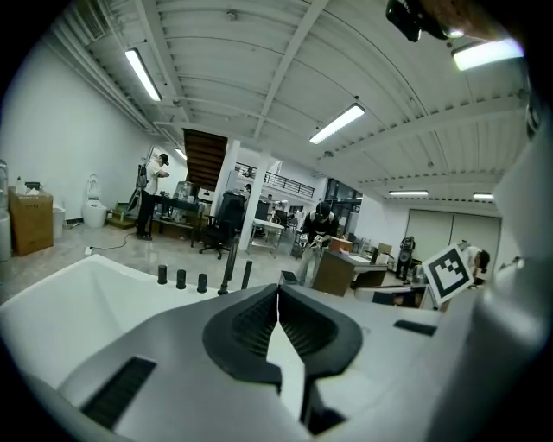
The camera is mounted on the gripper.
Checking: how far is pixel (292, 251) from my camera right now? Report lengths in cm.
Pixel (292, 251) lies at roughly 378.9 cm from the camera.
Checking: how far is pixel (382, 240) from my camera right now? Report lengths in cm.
Pixel (382, 240) lies at roughly 463.2 cm from the camera.
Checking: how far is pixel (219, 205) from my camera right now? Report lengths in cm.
Pixel (219, 205) lies at roughly 339.2 cm from the camera.
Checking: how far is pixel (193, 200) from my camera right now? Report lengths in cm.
Pixel (193, 200) lies at roughly 323.2 cm from the camera.
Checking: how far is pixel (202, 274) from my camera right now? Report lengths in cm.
Pixel (202, 274) lies at roughly 55.1 cm from the camera.
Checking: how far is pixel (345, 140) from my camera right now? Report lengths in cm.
Pixel (345, 140) lies at roughly 235.1 cm from the camera.
